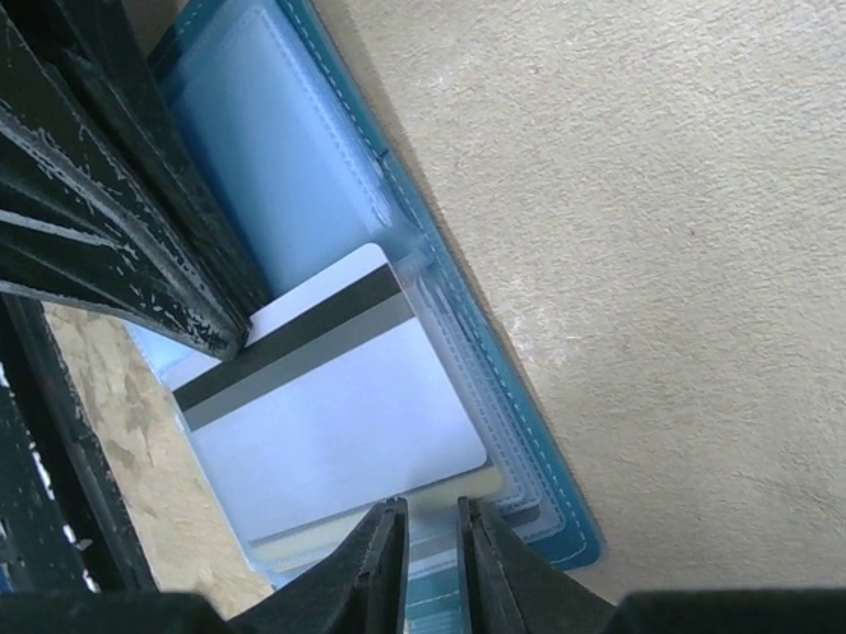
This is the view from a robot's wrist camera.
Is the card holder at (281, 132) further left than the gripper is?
yep

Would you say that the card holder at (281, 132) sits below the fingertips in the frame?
nope

